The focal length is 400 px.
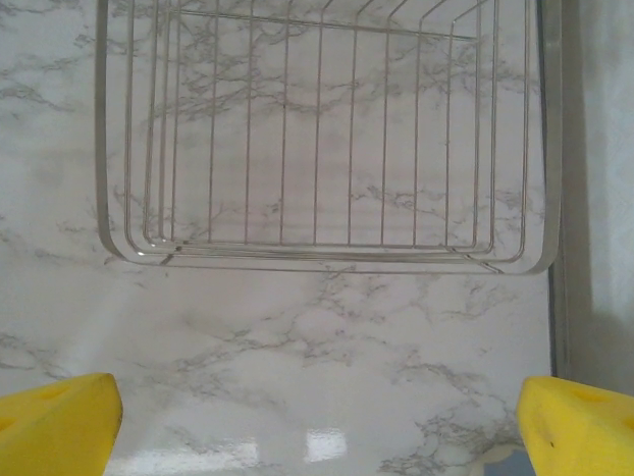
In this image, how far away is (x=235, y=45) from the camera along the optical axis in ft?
1.206

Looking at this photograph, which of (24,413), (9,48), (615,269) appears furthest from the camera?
(615,269)

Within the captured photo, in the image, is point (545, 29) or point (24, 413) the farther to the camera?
point (545, 29)

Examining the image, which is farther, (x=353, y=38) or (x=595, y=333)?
(x=595, y=333)

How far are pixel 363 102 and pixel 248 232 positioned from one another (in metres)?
0.165

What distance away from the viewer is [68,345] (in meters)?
0.344

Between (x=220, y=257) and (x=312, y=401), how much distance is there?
15.8cm

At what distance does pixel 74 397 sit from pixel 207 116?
1.058 ft

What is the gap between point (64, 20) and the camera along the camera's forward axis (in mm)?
348

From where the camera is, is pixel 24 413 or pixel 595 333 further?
pixel 595 333

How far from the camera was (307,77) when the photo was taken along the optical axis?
1.232 ft

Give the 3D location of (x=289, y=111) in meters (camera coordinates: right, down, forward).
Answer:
(-0.025, -0.117, 0.373)

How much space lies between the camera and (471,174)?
39.6 cm

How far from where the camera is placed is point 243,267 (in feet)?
1.195

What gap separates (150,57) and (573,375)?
535mm

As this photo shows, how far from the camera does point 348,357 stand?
0.376m

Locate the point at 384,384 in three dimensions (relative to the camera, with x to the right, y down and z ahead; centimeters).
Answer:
(6.5, 14.0, 38.1)

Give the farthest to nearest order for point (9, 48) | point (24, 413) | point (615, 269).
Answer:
point (615, 269)
point (9, 48)
point (24, 413)

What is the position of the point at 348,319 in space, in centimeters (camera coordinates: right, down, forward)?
(2.9, 7.7, 37.7)

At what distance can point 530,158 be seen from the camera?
40.4cm

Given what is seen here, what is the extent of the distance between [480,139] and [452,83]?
0.062 meters

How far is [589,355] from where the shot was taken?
0.420 meters

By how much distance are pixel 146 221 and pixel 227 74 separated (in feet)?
0.499
